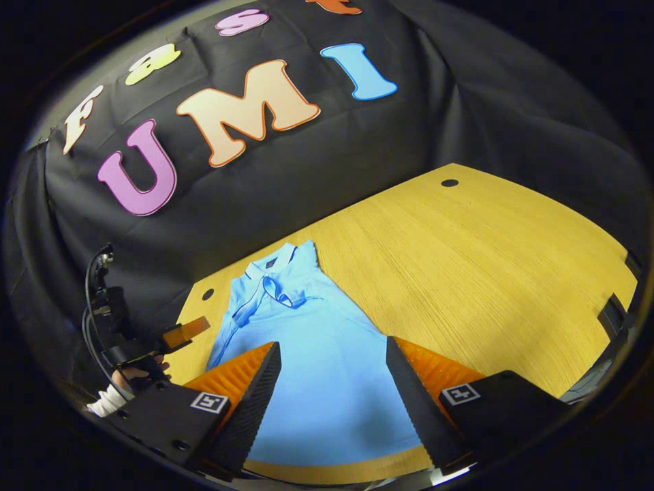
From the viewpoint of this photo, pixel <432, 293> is 31.6 cm away.
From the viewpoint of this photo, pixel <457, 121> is 62.1 cm away.
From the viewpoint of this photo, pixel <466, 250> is 35.4 cm away.
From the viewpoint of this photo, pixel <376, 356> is 26.5 cm away.
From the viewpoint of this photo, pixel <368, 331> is 30.7 cm away.
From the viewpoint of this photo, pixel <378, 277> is 39.6 cm away.
